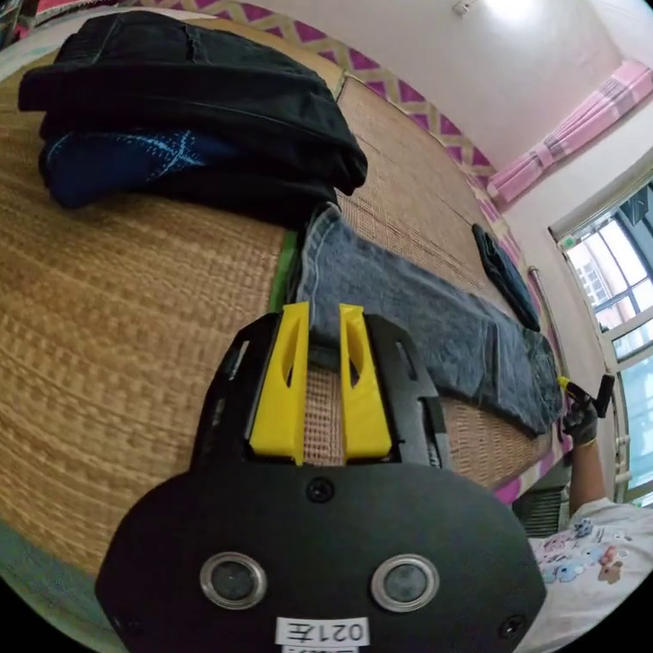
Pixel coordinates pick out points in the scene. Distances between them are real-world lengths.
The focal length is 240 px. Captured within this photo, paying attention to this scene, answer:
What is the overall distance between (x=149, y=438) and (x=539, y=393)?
3.647 feet

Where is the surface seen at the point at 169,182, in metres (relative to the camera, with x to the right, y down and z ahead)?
(-0.189, -0.167, 0.223)

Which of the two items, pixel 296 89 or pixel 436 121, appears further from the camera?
pixel 436 121

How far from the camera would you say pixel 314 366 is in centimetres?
28.2

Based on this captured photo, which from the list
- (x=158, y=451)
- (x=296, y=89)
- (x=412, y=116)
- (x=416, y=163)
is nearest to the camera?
(x=158, y=451)

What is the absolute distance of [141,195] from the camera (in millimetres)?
218

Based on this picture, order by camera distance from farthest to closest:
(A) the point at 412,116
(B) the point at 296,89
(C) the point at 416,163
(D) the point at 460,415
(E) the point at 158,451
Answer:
(A) the point at 412,116 → (C) the point at 416,163 → (D) the point at 460,415 → (B) the point at 296,89 → (E) the point at 158,451

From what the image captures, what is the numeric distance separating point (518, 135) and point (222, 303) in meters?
2.88

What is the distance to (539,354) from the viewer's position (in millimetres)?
800

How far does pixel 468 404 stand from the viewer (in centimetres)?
42.7

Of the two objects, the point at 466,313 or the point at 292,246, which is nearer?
the point at 292,246

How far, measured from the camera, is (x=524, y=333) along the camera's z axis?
780 mm

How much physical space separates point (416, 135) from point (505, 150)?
130.7 cm

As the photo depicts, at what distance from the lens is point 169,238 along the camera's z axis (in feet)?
0.75

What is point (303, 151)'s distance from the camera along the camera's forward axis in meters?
0.28

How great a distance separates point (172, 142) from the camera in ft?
0.58

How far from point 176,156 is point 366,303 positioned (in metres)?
0.31

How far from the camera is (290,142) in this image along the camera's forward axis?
0.26 metres

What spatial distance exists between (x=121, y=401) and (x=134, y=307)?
0.09m

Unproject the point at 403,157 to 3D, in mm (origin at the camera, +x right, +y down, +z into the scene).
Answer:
(316, -678, 810)

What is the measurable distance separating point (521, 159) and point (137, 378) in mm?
2848

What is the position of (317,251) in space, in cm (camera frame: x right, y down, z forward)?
(-1.2, -10.3, 32.6)

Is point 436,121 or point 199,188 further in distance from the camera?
point 436,121
